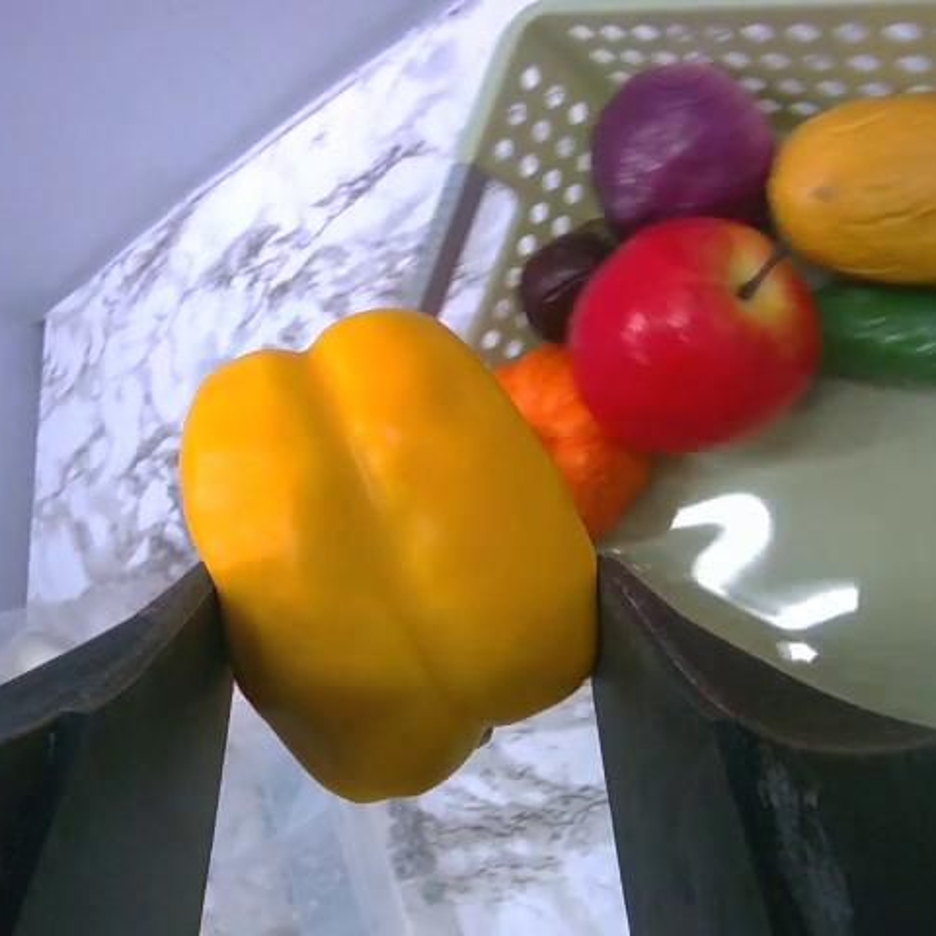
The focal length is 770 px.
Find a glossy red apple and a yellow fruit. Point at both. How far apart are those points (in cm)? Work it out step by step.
Glossy red apple: pixel (693, 351), depth ~ 23.8 cm
Yellow fruit: pixel (919, 190), depth ~ 21.2 cm
Gap in the image plane ~ 6.9 cm
Depth gap = 23.8 - 21.2 = 2.6 cm
Total distance = sqrt(gap in the image plane**2 + depth gap**2) = sqrt(6.9**2 + 2.6**2) = 7.4 cm
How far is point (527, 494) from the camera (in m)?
0.125
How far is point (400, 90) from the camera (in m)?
0.472
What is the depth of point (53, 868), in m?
0.070
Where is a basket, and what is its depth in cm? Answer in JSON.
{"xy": [874, 546], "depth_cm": 26.3}
